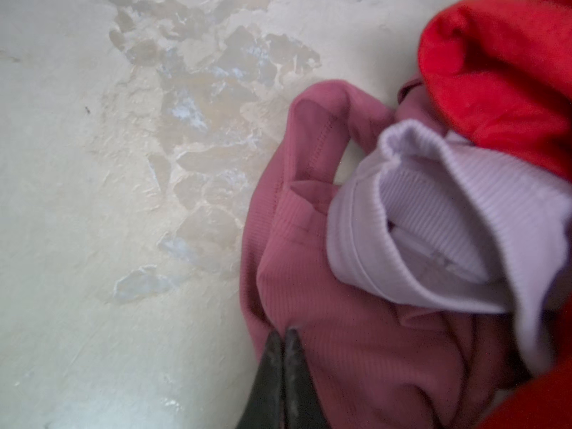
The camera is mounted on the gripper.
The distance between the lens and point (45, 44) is 5 inches.
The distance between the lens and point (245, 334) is 5 inches.
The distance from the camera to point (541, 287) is 3 inches.
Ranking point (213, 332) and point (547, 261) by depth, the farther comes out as point (213, 332).
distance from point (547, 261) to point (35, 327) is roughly 8 inches
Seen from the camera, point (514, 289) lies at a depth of 3 inches.
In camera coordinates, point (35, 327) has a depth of 4 inches.
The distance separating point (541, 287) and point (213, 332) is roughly 5 inches.
